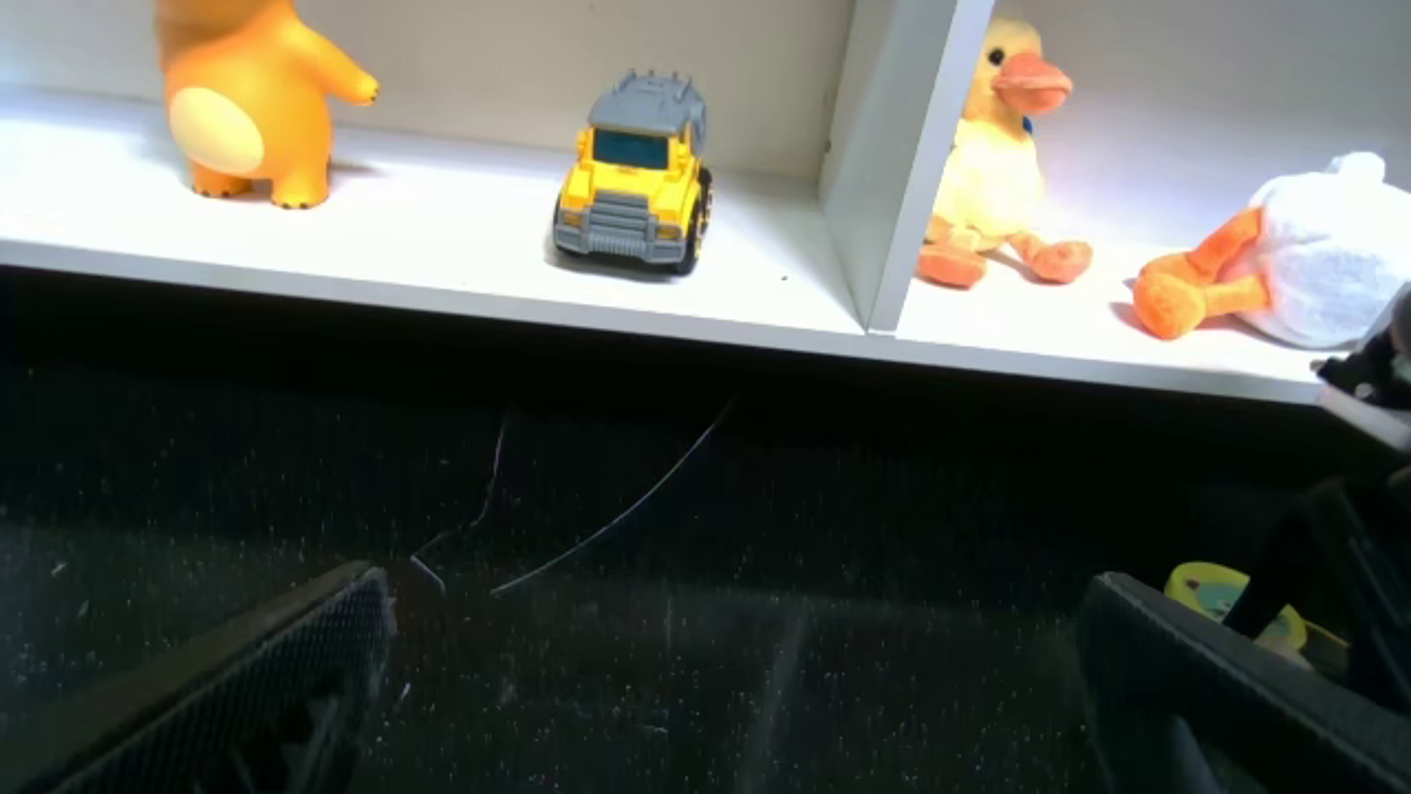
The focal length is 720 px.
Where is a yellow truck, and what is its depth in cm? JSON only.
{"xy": [633, 197], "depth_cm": 28.9}
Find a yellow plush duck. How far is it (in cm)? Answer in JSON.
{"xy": [993, 184], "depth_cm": 34.4}
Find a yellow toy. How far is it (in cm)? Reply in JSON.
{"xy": [252, 67], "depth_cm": 30.1}
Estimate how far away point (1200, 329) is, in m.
0.337
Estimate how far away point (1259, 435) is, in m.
0.442
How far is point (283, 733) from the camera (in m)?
0.077
